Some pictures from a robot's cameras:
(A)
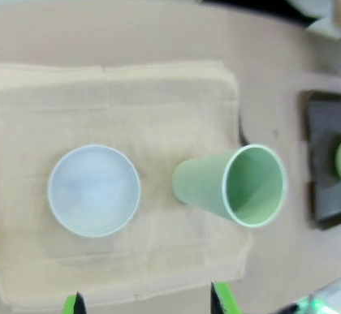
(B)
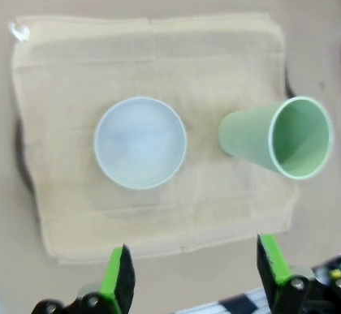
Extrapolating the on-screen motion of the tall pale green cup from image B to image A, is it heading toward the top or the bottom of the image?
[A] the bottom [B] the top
[A]

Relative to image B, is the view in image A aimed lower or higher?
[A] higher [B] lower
[A]

